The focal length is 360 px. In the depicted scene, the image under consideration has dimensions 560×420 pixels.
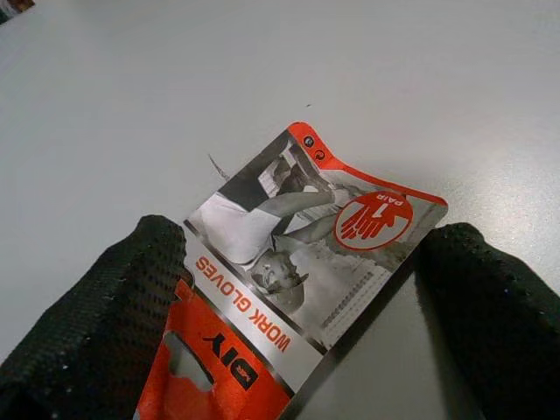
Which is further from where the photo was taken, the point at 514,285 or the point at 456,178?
the point at 456,178

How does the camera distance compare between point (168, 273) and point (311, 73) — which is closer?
point (168, 273)

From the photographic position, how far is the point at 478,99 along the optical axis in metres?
0.132

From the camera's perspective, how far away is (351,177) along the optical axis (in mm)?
129

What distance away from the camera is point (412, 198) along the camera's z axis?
0.372 ft

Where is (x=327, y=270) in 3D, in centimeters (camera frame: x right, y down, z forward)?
(1.5, 2.0, 10.7)

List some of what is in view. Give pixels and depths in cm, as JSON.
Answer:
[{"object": "orange glove packaging card", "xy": [305, 262], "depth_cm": 11.1}]

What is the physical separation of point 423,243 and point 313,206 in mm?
41

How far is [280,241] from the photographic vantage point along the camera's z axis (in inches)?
4.70

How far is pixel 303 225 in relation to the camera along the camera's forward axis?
0.399 ft

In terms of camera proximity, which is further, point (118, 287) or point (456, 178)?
point (456, 178)

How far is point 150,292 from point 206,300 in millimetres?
39

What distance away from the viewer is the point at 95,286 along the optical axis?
65mm

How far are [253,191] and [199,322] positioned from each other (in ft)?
0.176

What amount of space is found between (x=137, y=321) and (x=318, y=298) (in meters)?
0.051

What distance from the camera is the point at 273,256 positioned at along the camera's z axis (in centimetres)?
11.6

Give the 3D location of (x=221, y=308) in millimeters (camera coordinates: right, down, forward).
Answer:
(-18, 32, 109)

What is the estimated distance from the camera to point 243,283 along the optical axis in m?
0.113
